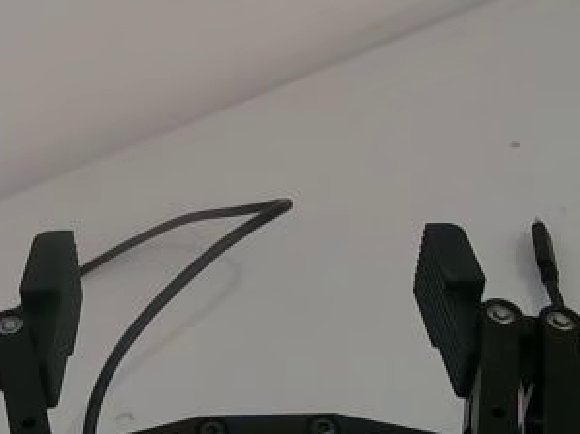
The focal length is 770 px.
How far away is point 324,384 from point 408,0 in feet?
1.264

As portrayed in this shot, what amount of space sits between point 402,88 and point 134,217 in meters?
0.237

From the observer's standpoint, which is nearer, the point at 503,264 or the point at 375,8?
the point at 503,264

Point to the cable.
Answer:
(185, 217)

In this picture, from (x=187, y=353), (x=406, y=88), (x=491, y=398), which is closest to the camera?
(x=491, y=398)

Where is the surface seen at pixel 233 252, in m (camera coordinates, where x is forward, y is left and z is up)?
(0.494, 0.037, -0.023)

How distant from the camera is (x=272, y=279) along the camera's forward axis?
47.3 centimetres

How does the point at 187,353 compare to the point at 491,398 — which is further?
the point at 187,353

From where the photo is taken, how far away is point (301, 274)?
474 mm

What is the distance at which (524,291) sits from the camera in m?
0.435

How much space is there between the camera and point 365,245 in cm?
48.6

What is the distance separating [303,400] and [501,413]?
0.868 ft

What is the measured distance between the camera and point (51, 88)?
52.8 cm

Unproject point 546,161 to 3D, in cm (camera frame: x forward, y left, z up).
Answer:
(52.7, -17.0, 3.7)

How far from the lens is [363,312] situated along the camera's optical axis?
0.443m

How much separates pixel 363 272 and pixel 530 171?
5.56 inches

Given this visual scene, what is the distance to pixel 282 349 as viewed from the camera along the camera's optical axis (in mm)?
429

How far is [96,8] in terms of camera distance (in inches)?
20.65
